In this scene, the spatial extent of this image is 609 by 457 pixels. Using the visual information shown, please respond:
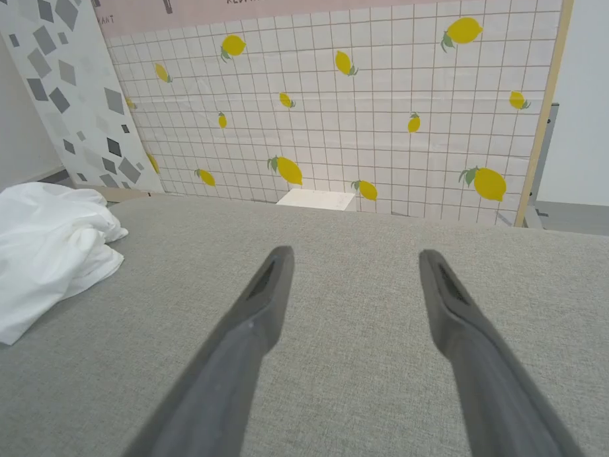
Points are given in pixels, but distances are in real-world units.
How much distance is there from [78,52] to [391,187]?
3.685 feet

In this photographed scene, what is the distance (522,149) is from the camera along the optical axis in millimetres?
712

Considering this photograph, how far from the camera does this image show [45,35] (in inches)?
45.38

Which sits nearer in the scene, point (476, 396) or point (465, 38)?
point (476, 396)

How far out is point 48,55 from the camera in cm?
119.8

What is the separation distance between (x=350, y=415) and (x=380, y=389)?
2.6cm

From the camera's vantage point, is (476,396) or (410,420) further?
(410,420)

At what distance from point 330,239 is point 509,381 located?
32.6cm

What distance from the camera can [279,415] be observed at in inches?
8.31

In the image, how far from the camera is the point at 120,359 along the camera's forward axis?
27.5 cm

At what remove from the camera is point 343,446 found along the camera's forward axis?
0.188m

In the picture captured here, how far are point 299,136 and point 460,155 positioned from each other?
0.454 metres

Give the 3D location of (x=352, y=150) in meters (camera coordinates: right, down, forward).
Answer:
(0.138, -0.220, 0.909)

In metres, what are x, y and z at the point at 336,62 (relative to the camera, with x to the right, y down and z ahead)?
(0.082, -0.417, 0.807)

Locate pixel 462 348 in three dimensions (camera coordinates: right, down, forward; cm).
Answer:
(3.7, 2.8, 7.2)

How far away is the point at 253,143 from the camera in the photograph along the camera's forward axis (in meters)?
1.044

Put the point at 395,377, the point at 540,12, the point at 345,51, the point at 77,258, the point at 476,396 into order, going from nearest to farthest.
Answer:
the point at 476,396
the point at 395,377
the point at 77,258
the point at 540,12
the point at 345,51

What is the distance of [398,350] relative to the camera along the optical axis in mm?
236

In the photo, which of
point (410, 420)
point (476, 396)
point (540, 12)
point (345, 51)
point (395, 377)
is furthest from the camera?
point (345, 51)

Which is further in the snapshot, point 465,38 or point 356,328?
point 465,38

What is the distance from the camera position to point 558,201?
35.39 inches

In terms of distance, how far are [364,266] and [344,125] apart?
25.27 inches

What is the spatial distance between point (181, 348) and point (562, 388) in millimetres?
281
